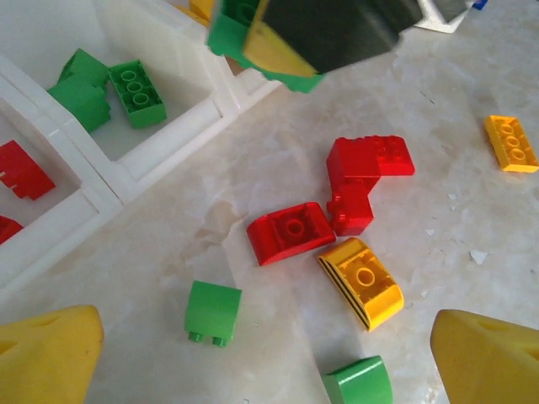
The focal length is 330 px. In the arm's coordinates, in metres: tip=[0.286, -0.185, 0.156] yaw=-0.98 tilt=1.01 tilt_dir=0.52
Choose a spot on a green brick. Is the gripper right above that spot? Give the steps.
Green brick: at (214, 303)
Going straight down, the gripper lands at: (241, 371)
Gap right in the image ≈ -0.020 m
Gap up in the image ≈ 0.035 m
Image right, in the arm's axes = (cos(yaw), sin(yaw)) = (cos(-0.98), sin(-0.98)) = (0.557, -0.830)
Image up, in the arm's axes = (-sin(yaw), cos(yaw)) = (0.830, 0.557)
Move = gap right * image right + gap up * image up = -0.020 * (0.557, -0.830) + 0.035 * (0.830, 0.557) = (0.018, 0.036) m
Goal = tip + move = (0.286, -0.185) + (0.018, 0.036) = (0.304, -0.149) m
Distance to move = sqrt(0.018^2 + 0.036^2) = 0.040 m
Lined up (within 0.02 m)? 0.040 >= 0.02, so no
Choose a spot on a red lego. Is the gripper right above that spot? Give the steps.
Red lego: at (285, 233)
Going straight down, the gripper lands at: (241, 371)
Gap right in the image ≈ 0.028 m
Gap up in the image ≈ 0.090 m
Image right, in the arm's axes = (cos(yaw), sin(yaw)) = (cos(-0.98), sin(-0.98)) = (0.557, -0.830)
Image up, in the arm's axes = (-sin(yaw), cos(yaw)) = (0.830, 0.557)
Move = gap right * image right + gap up * image up = 0.028 * (0.557, -0.830) + 0.090 * (0.830, 0.557) = (0.090, 0.027) m
Goal = tip + move = (0.286, -0.185) + (0.090, 0.027) = (0.376, -0.158) m
Distance to move = sqrt(0.090^2 + 0.027^2) = 0.094 m
Lined up (within 0.02 m)? 0.094 >= 0.02, so no
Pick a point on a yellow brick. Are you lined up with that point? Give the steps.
Yellow brick: at (367, 286)
Going straight down, the gripper lands at: (241, 371)
Gap right in the image ≈ 0.084 m
Gap up in the image ≈ 0.052 m
Image right, in the arm's axes = (cos(yaw), sin(yaw)) = (cos(-0.98), sin(-0.98)) = (0.557, -0.830)
Image up, in the arm's axes = (-sin(yaw), cos(yaw)) = (0.830, 0.557)
Move = gap right * image right + gap up * image up = 0.084 * (0.557, -0.830) + 0.052 * (0.830, 0.557) = (0.090, -0.041) m
Goal = tip + move = (0.286, -0.185) + (0.090, -0.041) = (0.376, -0.226) m
Distance to move = sqrt(0.090^2 + (-0.041)^2) = 0.099 m
Lined up (within 0.02 m)? 0.099 >= 0.02, so no
